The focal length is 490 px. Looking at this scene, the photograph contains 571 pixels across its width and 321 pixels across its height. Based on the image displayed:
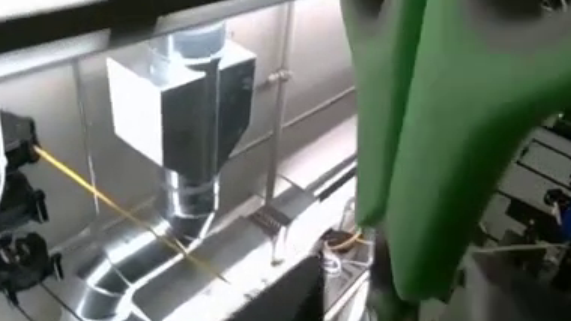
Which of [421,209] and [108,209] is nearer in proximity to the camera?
[421,209]

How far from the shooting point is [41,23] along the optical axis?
40.62 inches

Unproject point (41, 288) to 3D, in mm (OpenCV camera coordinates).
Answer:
(-1121, 600, 2373)

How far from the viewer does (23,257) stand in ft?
6.713

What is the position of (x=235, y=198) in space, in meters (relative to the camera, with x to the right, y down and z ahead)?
(-0.337, 0.270, 3.454)

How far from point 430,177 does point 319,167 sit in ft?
12.462

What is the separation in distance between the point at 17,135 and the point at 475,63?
1.894 metres

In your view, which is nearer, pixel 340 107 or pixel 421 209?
pixel 421 209

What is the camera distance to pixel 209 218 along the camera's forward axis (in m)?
2.547

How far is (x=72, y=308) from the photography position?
2323 mm

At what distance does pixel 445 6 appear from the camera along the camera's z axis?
6.2cm

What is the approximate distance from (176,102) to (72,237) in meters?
0.983

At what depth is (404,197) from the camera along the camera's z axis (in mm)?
73

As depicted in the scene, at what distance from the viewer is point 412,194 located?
72 mm

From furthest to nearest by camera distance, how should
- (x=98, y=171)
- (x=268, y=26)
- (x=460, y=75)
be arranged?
(x=268, y=26)
(x=98, y=171)
(x=460, y=75)

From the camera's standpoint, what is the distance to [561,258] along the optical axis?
4.237 metres

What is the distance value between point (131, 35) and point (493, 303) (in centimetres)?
126.0
